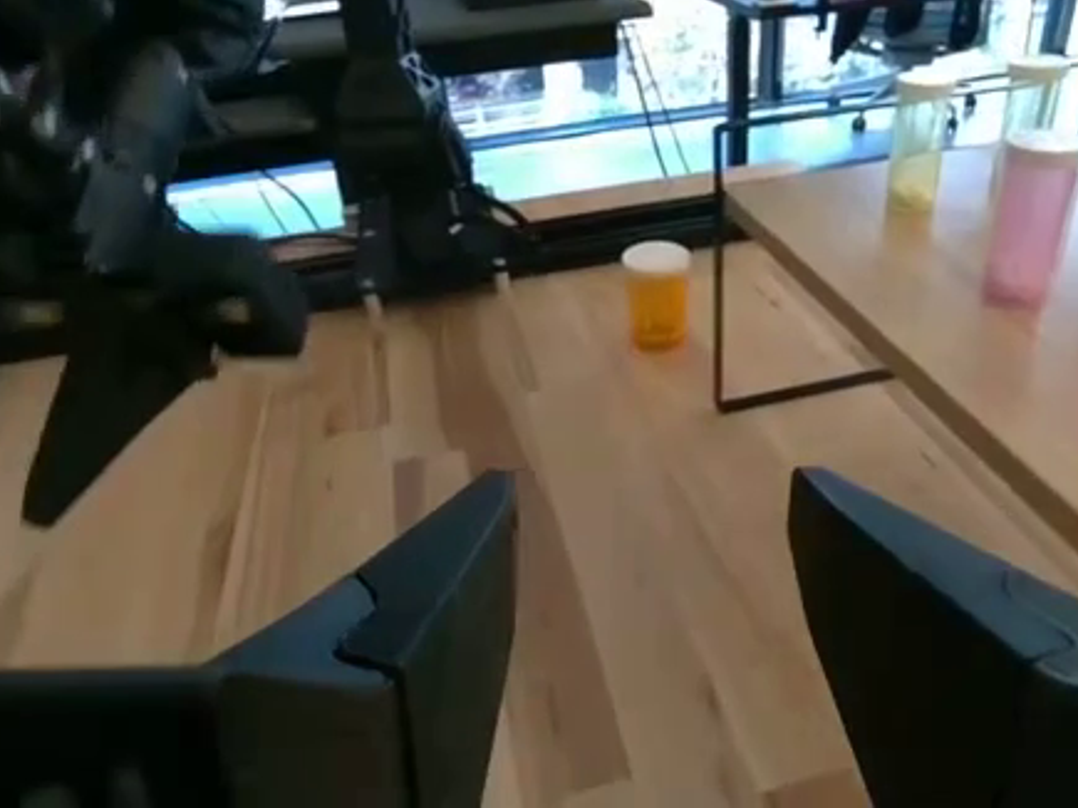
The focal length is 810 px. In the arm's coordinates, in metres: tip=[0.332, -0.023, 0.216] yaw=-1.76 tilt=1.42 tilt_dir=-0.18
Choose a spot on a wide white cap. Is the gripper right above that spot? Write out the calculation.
Wide white cap: at (655, 259)
Where the gripper would land: below the image
Gap right in the image ≈ 0.024 m
Gap up in the image ≈ 0.423 m
Image right, in the arm's axes = (cos(yaw), sin(yaw)) = (cos(-1.76), sin(-1.76)) = (-0.188, -0.982)
Image up, in the arm's axes = (-sin(yaw), cos(yaw)) = (0.982, -0.188)
Move = gap right · image right + gap up · image up = 0.024 · (-0.188, -0.982) + 0.423 · (0.982, -0.188) = (0.411, -0.103) m
Goal = tip + move = (0.332, -0.023) + (0.411, -0.103) = (0.743, -0.126) m
Length of the move = √(0.411² + (-0.103)²) = 0.424 m
Lined up (within 0.02 m)? 0.424 ≥ 0.02, so no
